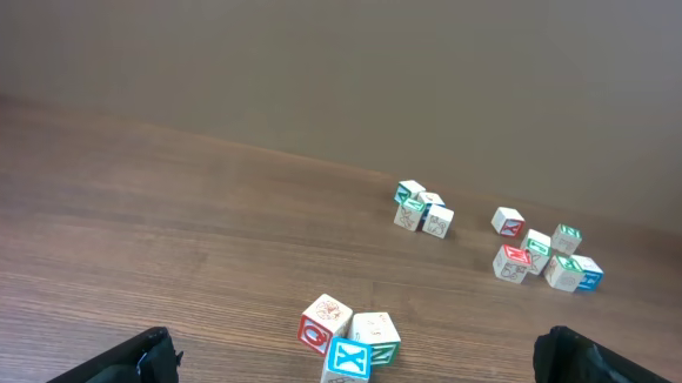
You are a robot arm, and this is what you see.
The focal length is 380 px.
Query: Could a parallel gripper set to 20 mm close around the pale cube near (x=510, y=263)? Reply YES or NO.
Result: NO
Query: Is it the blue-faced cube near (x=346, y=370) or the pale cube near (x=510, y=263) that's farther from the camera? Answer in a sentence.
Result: The pale cube lies farther out.
